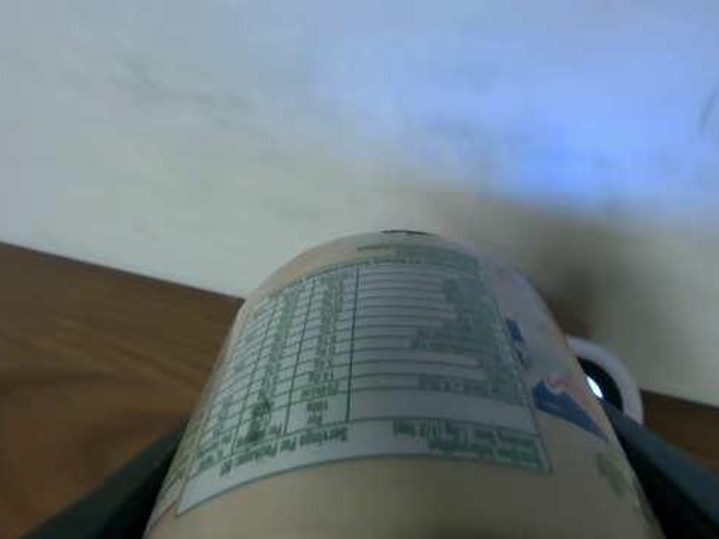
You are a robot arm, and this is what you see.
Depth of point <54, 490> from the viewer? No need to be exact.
approx. 9 inches
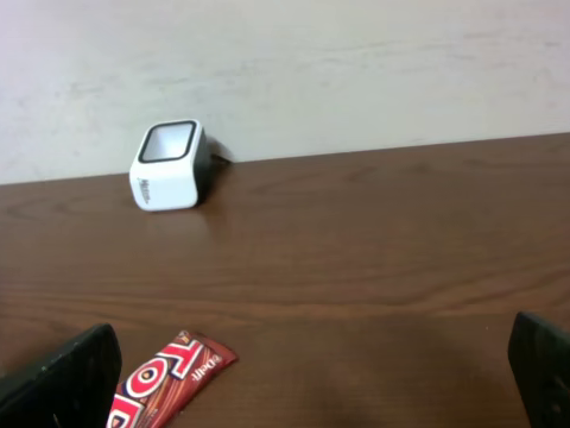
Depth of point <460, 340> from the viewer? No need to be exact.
approx. 11 inches
